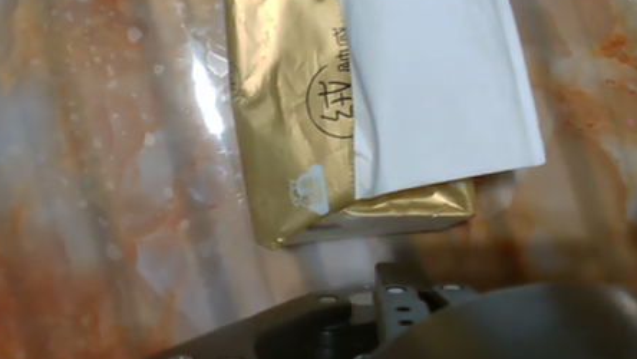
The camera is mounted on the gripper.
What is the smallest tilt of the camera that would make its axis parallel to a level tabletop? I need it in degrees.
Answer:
88 deg.
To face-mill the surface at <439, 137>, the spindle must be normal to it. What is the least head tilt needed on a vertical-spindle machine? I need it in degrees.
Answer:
4 deg.
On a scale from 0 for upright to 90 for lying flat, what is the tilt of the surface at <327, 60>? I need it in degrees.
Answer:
75 deg.
